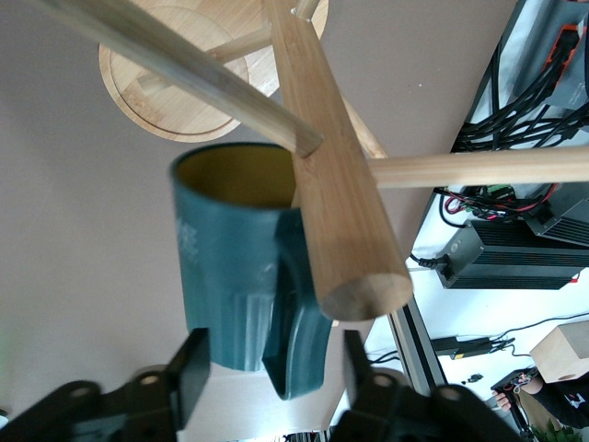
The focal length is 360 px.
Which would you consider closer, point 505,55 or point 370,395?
point 370,395

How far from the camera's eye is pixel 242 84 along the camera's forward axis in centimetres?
8.4

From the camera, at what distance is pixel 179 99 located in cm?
33.6

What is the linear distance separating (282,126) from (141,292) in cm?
56.8

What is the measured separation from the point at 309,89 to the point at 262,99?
0.050 metres

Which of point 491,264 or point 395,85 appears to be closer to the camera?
point 395,85

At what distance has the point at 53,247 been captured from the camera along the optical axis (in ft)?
1.569

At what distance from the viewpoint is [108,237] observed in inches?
18.81

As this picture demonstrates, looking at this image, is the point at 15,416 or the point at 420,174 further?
the point at 15,416

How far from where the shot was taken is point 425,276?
26.35 inches

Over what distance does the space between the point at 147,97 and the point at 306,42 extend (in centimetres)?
22.2

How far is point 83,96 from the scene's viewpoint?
330 millimetres

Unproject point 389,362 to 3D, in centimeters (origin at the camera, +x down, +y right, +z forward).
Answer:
(37.7, 25.3, 97.6)

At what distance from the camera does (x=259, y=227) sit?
0.120 metres

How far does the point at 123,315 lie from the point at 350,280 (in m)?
0.655

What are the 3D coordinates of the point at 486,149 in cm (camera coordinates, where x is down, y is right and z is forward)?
(-9.1, 22.8, 42.8)

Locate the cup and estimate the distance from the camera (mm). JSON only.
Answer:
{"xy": [231, 267], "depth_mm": 130}

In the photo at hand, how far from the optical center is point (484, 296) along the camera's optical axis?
0.766 m
